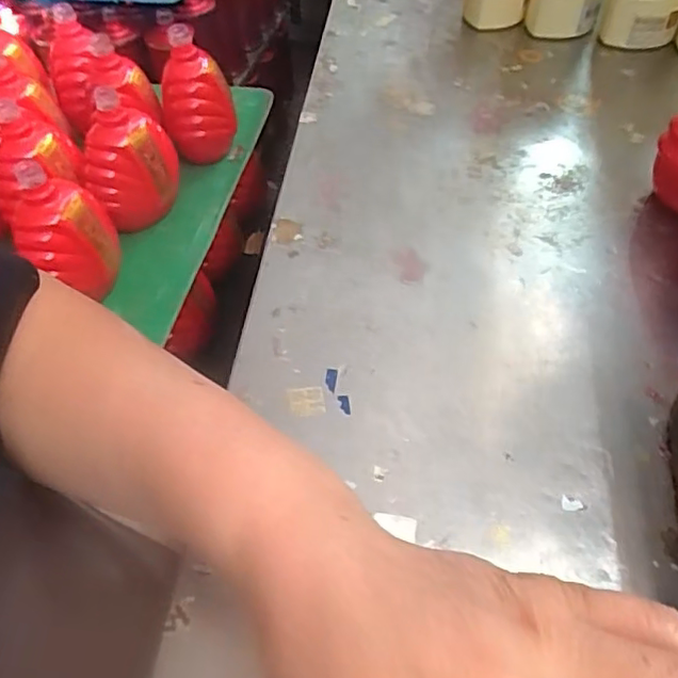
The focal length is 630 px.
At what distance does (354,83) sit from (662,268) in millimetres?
392

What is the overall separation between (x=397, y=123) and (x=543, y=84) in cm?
18.3

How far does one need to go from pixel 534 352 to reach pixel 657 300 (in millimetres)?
117

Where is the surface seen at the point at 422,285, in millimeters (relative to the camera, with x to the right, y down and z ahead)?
(67, -43, 504)

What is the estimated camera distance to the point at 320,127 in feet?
2.134

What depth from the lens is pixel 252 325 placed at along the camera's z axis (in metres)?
0.474

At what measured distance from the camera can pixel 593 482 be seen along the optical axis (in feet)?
1.285

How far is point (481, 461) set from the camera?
1.311ft

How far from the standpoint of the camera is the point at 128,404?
0.874ft

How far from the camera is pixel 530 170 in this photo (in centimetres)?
59.8

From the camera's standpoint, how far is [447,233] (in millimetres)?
546

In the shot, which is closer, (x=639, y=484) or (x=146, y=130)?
(x=639, y=484)

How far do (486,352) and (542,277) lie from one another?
0.095 metres

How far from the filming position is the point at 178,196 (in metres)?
0.834

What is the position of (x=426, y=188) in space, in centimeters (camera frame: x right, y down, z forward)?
(8.2, -14.1, 58.6)

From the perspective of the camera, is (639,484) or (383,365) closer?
(639,484)

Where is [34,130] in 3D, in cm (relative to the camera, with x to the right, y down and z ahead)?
(-35.5, -24.3, 73.2)

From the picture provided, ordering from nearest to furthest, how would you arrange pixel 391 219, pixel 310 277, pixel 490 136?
pixel 310 277 < pixel 391 219 < pixel 490 136

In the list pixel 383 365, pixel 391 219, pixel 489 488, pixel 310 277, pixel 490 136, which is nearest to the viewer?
pixel 489 488

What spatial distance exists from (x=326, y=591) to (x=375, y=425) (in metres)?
0.229

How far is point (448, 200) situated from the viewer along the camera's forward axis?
574 millimetres

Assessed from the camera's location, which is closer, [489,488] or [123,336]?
[123,336]

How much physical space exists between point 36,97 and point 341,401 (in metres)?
0.654
